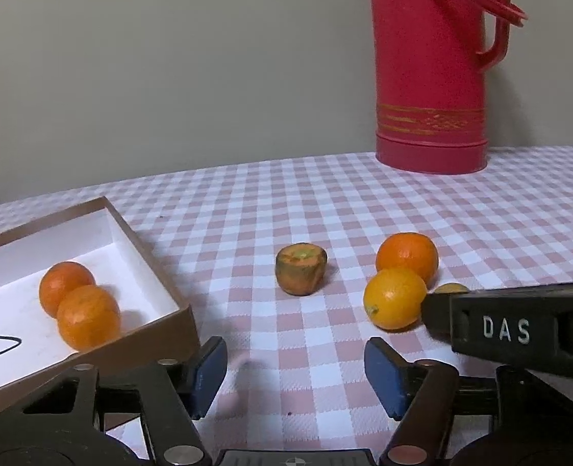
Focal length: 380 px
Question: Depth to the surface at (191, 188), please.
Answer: 449 mm

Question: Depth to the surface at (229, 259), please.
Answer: 284 mm

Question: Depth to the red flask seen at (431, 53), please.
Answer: 370 mm

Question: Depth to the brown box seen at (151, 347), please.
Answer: 148 mm

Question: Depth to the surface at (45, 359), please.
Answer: 187 mm

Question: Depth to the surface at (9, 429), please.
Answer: 55 mm

